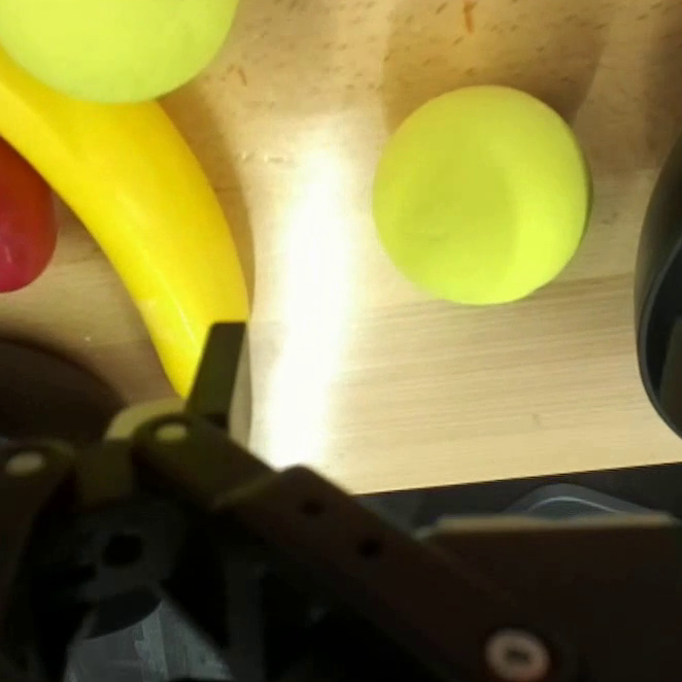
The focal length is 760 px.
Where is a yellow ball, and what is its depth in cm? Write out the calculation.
Pixel: (481, 180)
Edge pixels: (481, 87), (481, 304)
Apparent span = 304 - 87 = 217 px
True span: about 5.5 cm
Depth = focal length * true span / apparent span = 760 * 5.5 / 217 = 19.3 cm
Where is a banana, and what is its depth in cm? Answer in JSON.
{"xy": [110, 155], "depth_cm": 20.4}
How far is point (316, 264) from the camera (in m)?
0.265
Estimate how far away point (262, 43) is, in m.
0.216
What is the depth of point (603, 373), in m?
0.292
